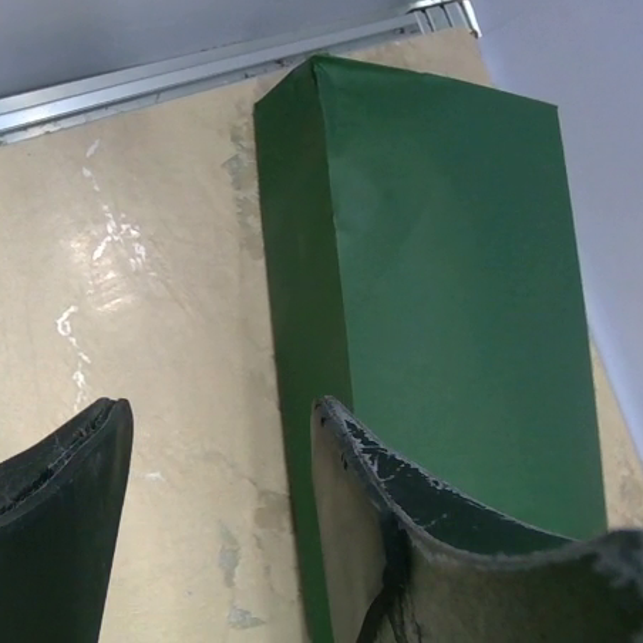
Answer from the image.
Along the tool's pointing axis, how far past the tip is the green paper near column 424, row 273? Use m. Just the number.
0.193
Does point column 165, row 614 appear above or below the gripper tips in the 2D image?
below
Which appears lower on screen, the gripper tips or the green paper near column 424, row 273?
the gripper tips
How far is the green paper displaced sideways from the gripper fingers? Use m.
right 0.117
